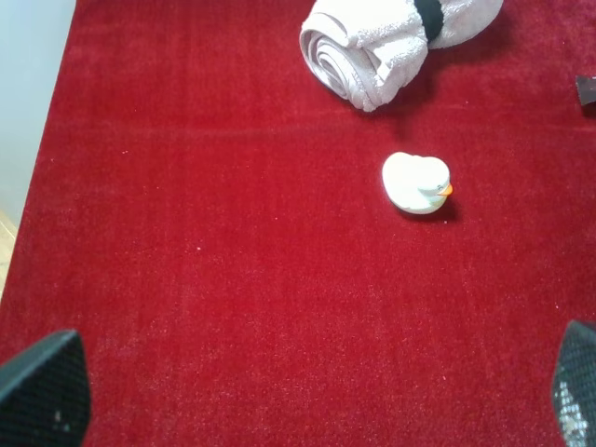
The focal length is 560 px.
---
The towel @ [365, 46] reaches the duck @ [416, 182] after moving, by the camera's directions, 3cm to the right, 10cm down and 2cm back.
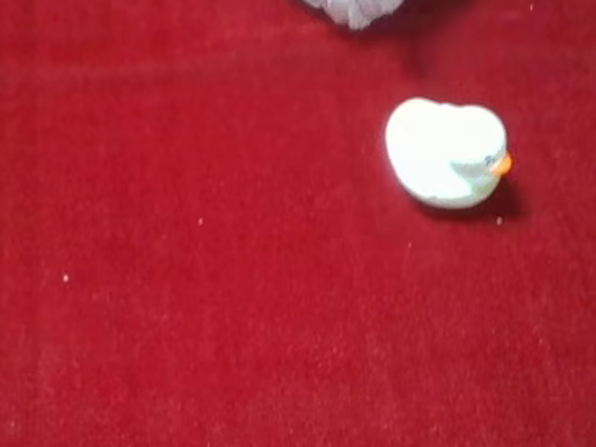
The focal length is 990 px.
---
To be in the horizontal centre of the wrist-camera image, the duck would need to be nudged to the left.
